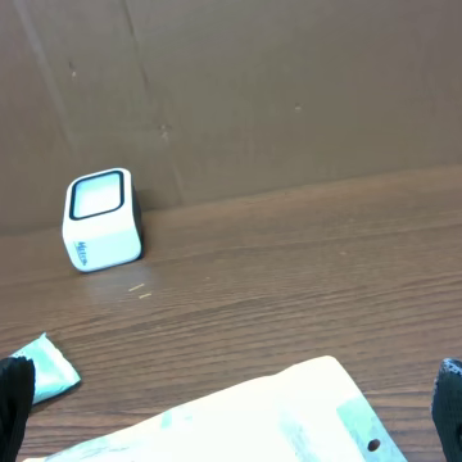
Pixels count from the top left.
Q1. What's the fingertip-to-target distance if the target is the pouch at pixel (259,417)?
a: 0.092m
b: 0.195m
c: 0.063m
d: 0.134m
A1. b

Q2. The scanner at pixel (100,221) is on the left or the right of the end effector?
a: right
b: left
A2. b

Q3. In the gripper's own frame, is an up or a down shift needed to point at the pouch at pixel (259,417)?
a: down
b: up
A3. a

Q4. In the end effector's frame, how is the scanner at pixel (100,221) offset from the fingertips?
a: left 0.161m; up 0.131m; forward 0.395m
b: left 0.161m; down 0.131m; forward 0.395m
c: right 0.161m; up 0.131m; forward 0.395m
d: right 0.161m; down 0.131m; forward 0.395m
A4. b

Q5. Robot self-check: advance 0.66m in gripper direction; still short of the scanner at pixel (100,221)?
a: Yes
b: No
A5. b

